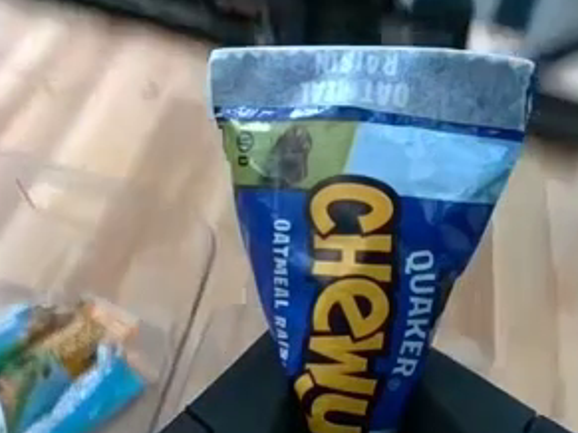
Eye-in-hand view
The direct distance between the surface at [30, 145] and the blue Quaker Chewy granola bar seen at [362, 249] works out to 50.2 centimetres.
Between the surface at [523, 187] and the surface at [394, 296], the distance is 59.4 centimetres.
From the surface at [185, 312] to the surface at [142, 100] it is 24.0 centimetres.
